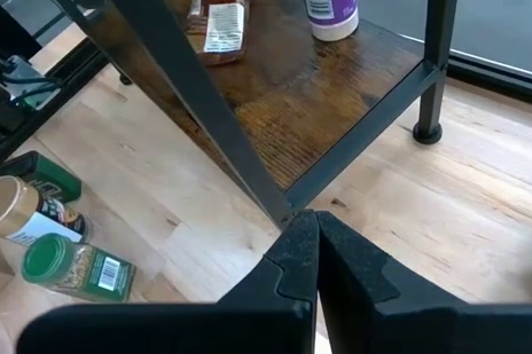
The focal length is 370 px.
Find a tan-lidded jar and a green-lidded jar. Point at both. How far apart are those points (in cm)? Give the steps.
Tan-lidded jar: pixel (13, 212), depth ≈ 36.2 cm
Green-lidded jar: pixel (76, 269), depth ≈ 34.0 cm
Gap across the image ≈ 9.0 cm
Depth gap = 36.2 − 34.0 = 2.2 cm
Distance = √(gap across the image² + depth gap²) = √(9.0² + 2.2²) = 9.3 cm
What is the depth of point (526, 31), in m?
1.426
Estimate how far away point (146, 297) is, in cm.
39.7
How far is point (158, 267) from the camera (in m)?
0.412
